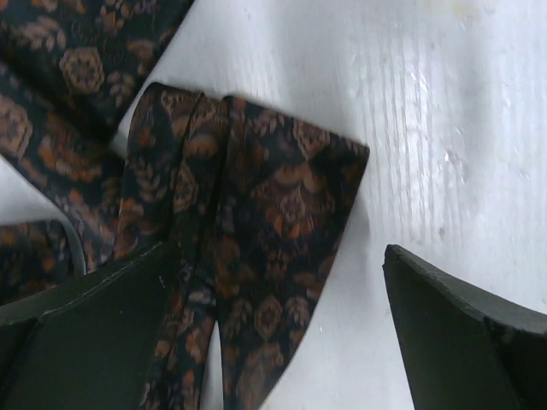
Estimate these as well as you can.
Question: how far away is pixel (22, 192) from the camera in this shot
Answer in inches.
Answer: 6.7

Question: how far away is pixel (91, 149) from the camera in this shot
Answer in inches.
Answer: 6.1

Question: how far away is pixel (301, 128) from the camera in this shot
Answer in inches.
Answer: 6.0

